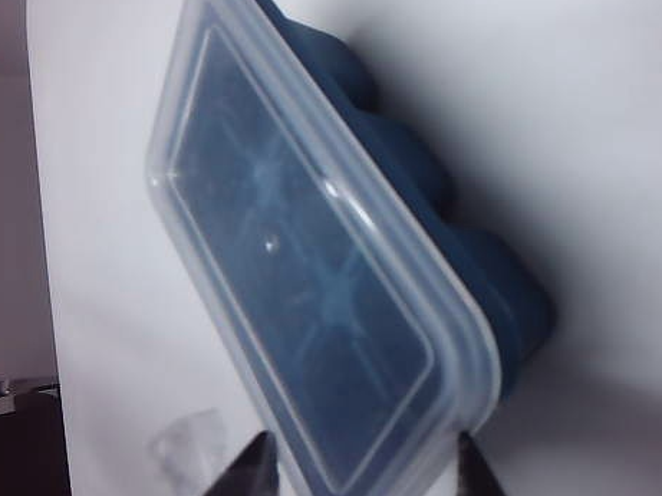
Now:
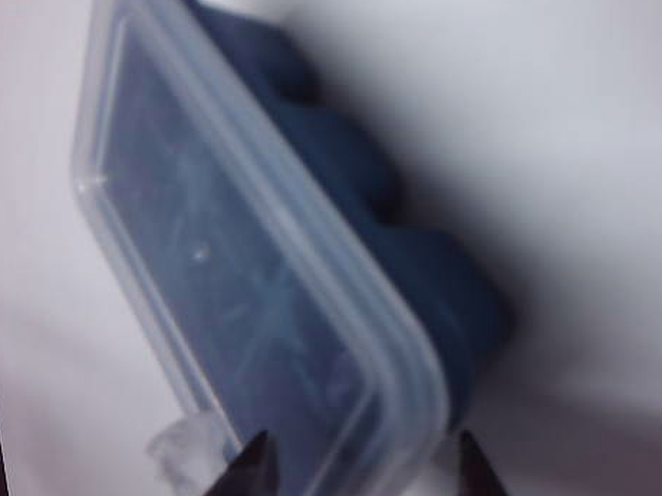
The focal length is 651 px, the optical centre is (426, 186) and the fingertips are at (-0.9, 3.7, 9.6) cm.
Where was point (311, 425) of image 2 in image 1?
[369, 400]
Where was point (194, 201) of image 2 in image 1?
[265, 196]
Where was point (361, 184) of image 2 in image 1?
[423, 186]
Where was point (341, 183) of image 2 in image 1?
[407, 183]
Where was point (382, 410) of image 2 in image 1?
[443, 381]
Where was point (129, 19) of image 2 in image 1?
[213, 29]
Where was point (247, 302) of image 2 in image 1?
[312, 290]
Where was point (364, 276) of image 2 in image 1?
[425, 266]
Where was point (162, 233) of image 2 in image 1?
[233, 224]
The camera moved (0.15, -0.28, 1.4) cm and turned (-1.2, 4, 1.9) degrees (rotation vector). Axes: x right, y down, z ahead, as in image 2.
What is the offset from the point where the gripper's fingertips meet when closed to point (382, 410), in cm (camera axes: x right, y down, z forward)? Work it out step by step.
Match in image 1: (443, 381)
Lens distortion: small
With the camera's turn undone = (443, 381) rotated by (1.2, -4, -1.9) degrees = (404, 366)
Disparity in y = 366 - 410 = -44 px
Pixels from centre = 366 - 186 = 180 px
Depth = (focal length · move down - pixels from centre · move ahead) / disparity = (651 · (-0.28) - 180 · 1.4) / (-44) = (-182.28 - 252) / (-44) = -434.28 / (-44) = 9.9 cm
Right of the camera = (x - centre x) · depth / focal length = (382 - 426) · 9.9 / 651 = -0.7 cm
Down from the camera = (y - centre y) · depth / focal length = (410 - 186) · 9.9 / 651 = 3.4 cm
From the fingertips = (right, down, depth) - fingertips = (-0.7, 3.4, 9.9) - (-0.9, 3.7, 9.6) = (0.2, -0.3, 0.3) cm
Is that point where the fingertips would close? yes
